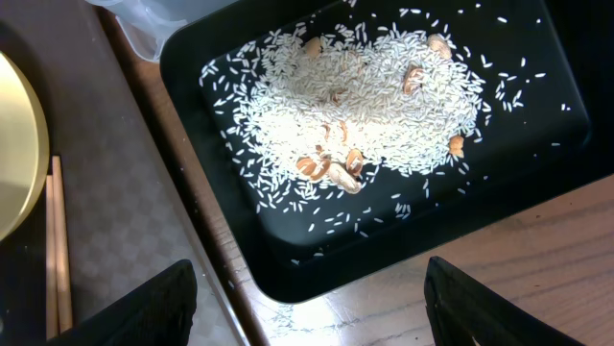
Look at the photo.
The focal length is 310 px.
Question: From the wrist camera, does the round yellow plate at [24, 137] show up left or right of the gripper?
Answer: left

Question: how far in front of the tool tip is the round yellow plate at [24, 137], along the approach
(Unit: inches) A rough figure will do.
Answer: 6

